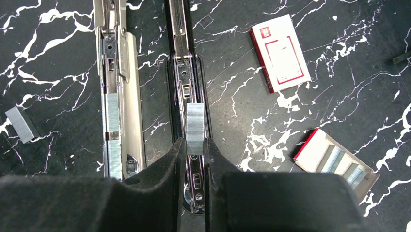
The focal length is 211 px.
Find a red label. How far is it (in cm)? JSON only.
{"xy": [265, 32], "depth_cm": 20.4}
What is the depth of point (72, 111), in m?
0.21
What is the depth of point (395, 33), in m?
0.22
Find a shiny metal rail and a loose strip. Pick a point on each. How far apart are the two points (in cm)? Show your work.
Shiny metal rail: at (114, 96), depth ≈ 18.3 cm
Loose strip: at (19, 124), depth ≈ 20.2 cm
Gap in the image plane ≈ 10.4 cm
Depth gap = 20.2 - 18.3 = 1.9 cm
Distance = √(gap in the image plane² + depth gap²) = √(10.4² + 1.9²) = 10.6 cm
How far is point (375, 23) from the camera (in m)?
0.22
